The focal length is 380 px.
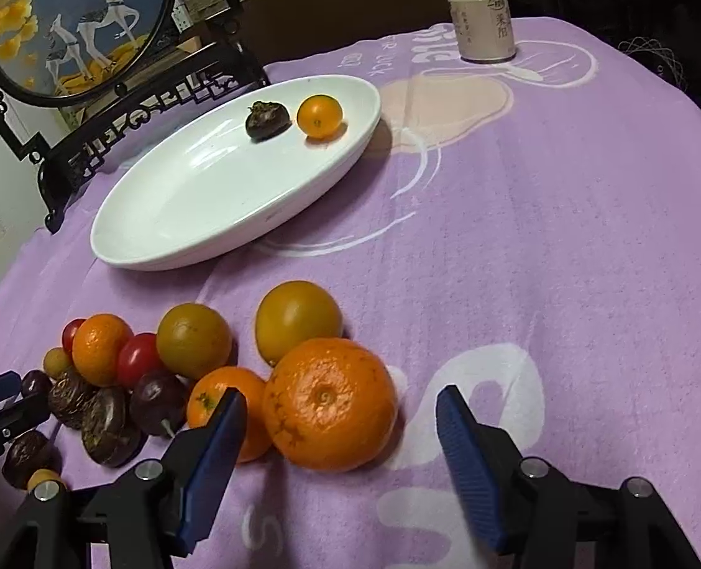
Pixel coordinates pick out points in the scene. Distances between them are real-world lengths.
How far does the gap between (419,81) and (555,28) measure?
25.0cm

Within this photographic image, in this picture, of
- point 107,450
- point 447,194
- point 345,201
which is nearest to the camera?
point 107,450

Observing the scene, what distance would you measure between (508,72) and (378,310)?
0.947 ft

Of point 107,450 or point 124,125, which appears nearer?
point 107,450

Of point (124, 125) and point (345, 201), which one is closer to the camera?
point (345, 201)

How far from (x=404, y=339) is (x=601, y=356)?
0.080 m

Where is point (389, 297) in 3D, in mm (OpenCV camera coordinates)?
(17, 6, 171)

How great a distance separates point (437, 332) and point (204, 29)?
4.152 ft

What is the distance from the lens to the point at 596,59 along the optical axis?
27.8 centimetres

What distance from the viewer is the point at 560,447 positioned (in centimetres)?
10.3

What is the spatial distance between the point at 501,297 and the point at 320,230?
4.48 inches

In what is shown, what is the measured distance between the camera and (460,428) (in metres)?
0.094

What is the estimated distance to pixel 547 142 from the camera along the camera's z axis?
210 millimetres

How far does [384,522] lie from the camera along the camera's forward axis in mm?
108

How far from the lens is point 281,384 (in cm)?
11.6

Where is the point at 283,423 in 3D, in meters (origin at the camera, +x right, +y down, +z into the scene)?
(-0.021, 0.042, 0.111)

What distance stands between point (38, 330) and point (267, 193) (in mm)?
246

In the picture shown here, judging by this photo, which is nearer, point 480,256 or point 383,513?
point 383,513

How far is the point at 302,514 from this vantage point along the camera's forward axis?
11.8 centimetres

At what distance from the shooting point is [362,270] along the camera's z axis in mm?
189

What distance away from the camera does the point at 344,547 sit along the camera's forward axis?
0.346 ft

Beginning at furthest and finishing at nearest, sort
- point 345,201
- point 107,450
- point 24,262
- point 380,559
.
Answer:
point 24,262
point 345,201
point 107,450
point 380,559

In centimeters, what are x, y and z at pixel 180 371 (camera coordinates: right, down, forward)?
(-7.7, 3.9, 15.8)
